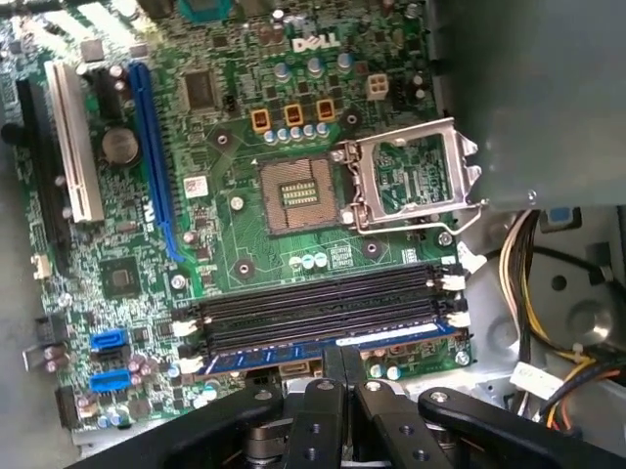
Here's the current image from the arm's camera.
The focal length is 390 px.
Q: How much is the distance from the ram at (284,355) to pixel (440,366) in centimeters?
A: 9.6
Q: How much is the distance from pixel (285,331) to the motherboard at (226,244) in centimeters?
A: 6.0
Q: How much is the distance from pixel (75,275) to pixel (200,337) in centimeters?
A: 8.3
